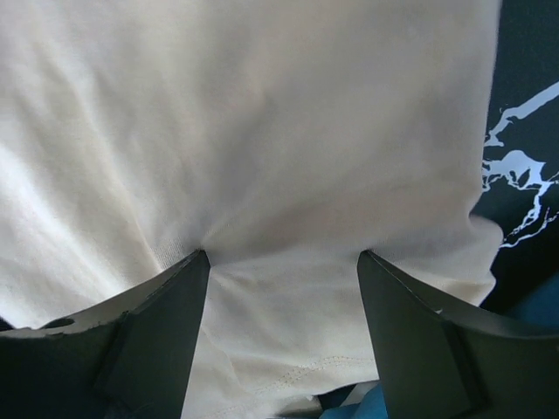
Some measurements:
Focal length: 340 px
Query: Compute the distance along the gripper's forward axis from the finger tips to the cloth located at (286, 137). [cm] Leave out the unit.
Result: 1.8
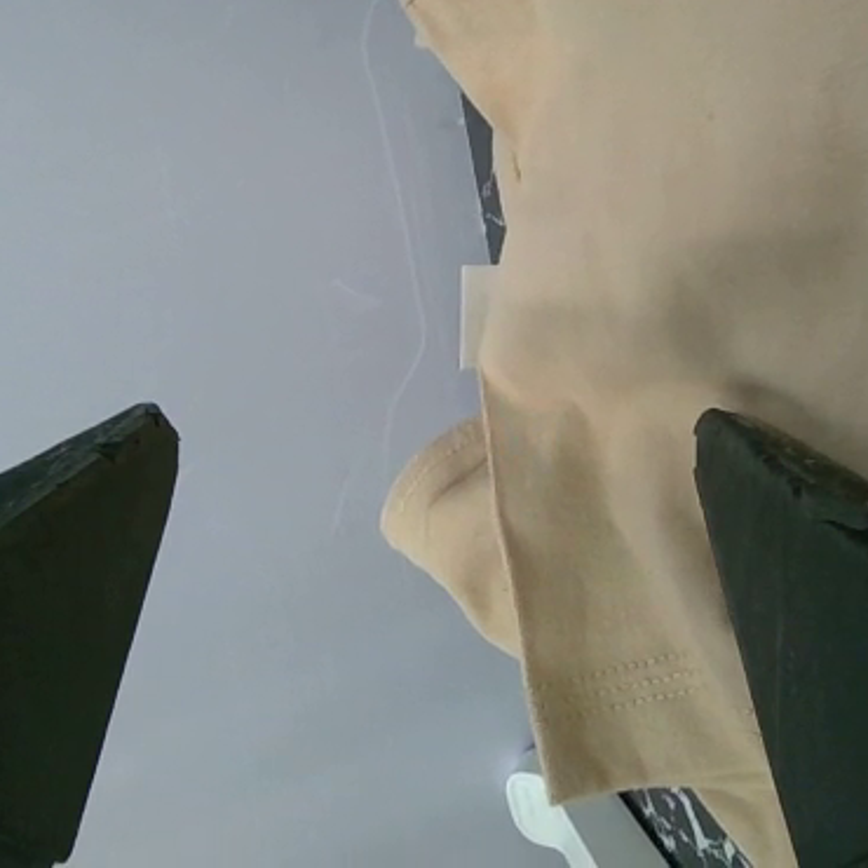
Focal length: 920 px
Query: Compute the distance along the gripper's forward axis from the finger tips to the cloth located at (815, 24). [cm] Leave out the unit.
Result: 0.7
